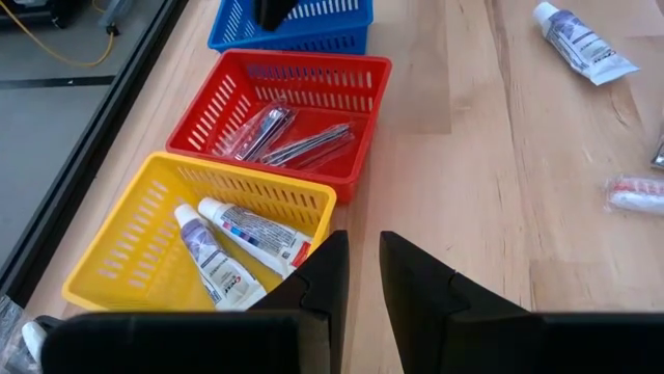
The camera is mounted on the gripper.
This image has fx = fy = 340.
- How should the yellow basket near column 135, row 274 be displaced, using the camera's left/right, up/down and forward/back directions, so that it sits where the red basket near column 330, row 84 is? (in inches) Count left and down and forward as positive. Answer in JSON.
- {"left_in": -5.7, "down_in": -6.0, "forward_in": 1.5}
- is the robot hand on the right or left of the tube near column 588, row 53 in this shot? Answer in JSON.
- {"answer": "left"}
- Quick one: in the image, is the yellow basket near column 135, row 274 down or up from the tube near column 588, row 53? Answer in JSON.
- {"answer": "down"}
